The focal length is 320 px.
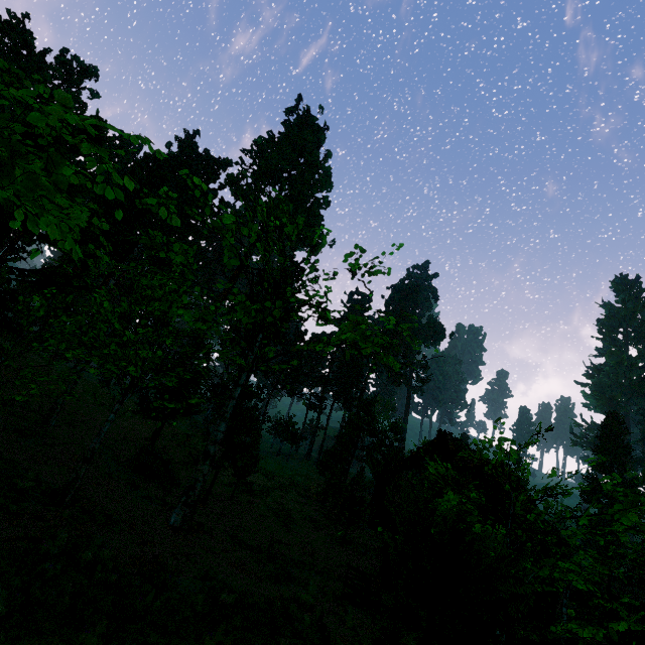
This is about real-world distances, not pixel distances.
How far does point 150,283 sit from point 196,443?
23568 mm

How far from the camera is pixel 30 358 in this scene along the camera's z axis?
985 inches

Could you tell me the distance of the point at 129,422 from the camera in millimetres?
30375

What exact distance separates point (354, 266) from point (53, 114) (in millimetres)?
10877

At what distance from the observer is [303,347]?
1230 cm

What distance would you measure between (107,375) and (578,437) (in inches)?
3970

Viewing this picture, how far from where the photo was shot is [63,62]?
117 ft

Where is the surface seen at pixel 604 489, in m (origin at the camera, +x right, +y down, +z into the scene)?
(4.29, 2.54, 4.91)

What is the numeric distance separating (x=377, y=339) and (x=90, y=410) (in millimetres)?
28312

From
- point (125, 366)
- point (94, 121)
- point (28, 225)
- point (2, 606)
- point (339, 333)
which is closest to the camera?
point (28, 225)

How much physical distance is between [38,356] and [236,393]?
24.5 metres

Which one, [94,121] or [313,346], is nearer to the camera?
[94,121]

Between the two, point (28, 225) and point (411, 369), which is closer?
point (28, 225)

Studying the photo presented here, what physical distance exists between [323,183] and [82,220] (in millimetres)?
54997

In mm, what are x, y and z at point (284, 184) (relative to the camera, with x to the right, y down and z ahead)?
(-5515, -20075, 47062)

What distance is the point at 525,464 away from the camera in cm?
706

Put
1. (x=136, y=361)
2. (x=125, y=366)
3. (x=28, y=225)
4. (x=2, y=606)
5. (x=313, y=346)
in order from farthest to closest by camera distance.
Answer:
(x=313, y=346)
(x=136, y=361)
(x=125, y=366)
(x=2, y=606)
(x=28, y=225)

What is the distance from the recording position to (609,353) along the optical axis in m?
79.1

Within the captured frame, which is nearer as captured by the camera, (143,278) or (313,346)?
(313,346)

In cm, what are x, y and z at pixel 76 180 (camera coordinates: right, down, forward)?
(-311, -179, 407)

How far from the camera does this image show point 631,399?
7656 cm

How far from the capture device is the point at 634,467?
6662 centimetres

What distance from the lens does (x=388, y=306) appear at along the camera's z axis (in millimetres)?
70562
